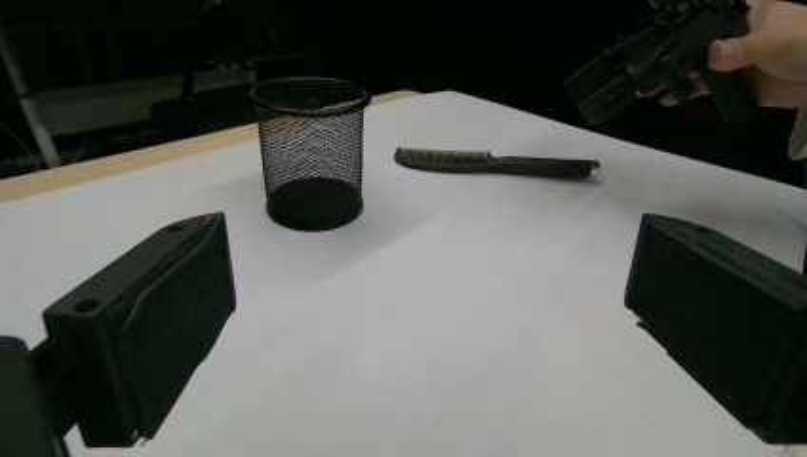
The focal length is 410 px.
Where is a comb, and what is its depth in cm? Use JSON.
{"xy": [493, 164], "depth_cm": 44.0}
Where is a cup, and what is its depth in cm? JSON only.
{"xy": [311, 151], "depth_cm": 29.5}
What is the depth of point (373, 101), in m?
0.70
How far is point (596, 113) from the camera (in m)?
0.34
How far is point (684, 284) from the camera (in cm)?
8.1
